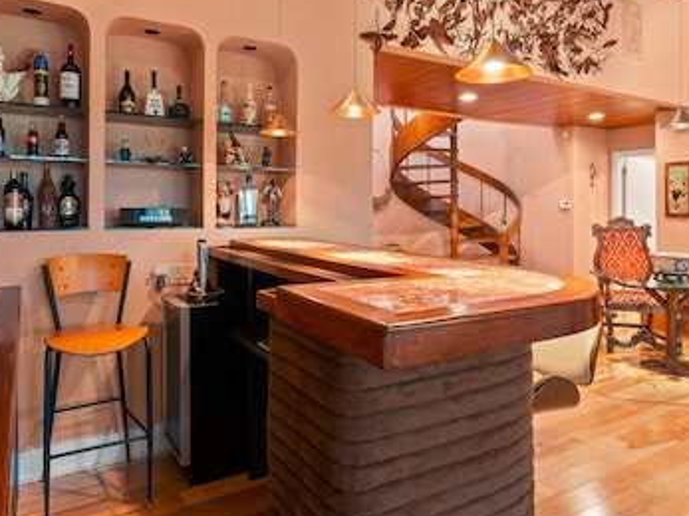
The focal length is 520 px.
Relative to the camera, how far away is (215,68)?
3195 mm

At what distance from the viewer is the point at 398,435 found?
50.8 inches

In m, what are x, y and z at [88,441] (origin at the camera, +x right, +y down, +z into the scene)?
(-1.47, 1.03, 3.04)

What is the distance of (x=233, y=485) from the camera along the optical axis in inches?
114

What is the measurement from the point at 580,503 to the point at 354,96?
95.2 inches

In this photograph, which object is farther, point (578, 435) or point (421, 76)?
point (421, 76)

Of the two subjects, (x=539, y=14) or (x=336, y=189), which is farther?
(x=539, y=14)

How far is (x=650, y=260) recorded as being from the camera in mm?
4942

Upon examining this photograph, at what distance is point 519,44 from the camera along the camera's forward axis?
470 centimetres

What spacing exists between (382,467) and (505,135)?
28.6ft

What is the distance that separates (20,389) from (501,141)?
27.3 feet

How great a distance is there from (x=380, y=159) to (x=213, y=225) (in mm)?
5896

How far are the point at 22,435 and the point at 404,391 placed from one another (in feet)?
8.18

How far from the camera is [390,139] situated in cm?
879

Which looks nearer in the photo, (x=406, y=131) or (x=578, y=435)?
(x=578, y=435)

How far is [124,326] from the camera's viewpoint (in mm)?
2934

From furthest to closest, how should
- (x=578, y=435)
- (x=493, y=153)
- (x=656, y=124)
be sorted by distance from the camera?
(x=493, y=153) → (x=656, y=124) → (x=578, y=435)

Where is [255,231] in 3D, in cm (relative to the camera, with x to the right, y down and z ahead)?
(-60, -19, 346)

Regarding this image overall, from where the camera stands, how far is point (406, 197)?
8.75 m

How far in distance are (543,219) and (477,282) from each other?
7.46 metres

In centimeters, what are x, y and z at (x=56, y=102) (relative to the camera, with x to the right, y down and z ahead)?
(-169, -92, 289)

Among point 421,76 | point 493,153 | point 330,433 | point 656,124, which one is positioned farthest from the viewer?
point 493,153

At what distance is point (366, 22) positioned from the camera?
148 inches
